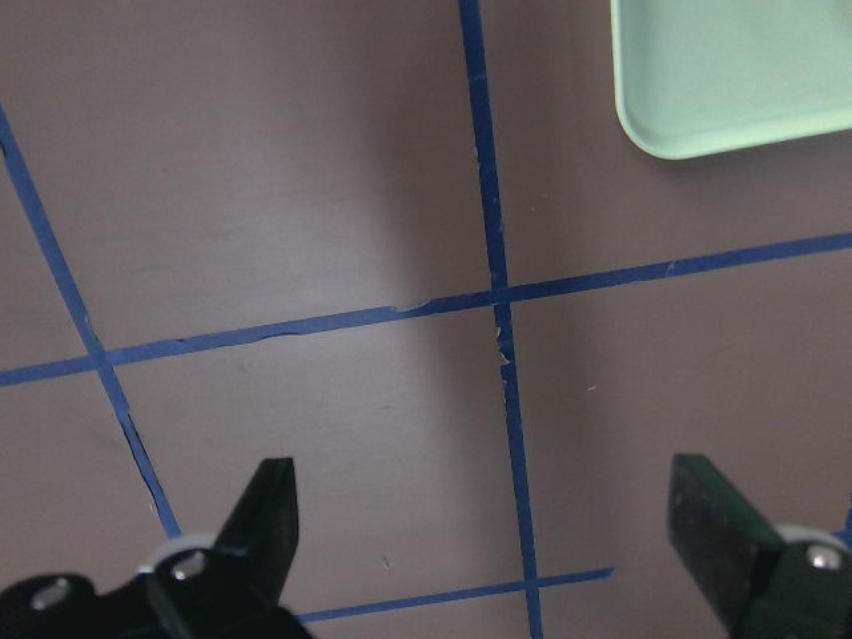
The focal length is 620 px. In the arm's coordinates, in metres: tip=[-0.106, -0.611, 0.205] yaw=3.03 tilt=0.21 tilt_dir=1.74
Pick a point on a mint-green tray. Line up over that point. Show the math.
Mint-green tray: at (716, 76)
Where the gripper would land: (441, 239)
Gap right in the picture ≈ 0.144 m
Gap up in the picture ≈ 0.082 m
Picture right, in the arm's axes = (cos(yaw), sin(yaw)) = (cos(3.03), sin(3.03)) = (-0.994, 0.111)
Picture up, in the arm's axes = (-sin(yaw), cos(yaw)) = (-0.111, -0.994)
Move = gap right × picture right + gap up × picture up = 0.144 × (-0.994, 0.111) + 0.082 × (-0.111, -0.994) = (-0.152, -0.066) m
Goal = tip + move = (-0.106, -0.611) + (-0.152, -0.066) = (-0.258, -0.677) m
Length of the move = √((-0.152)² + (-0.066)²) = 0.166 m
Lined up before the move (within 0.02 m)? 0.166 ≥ 0.02, so no
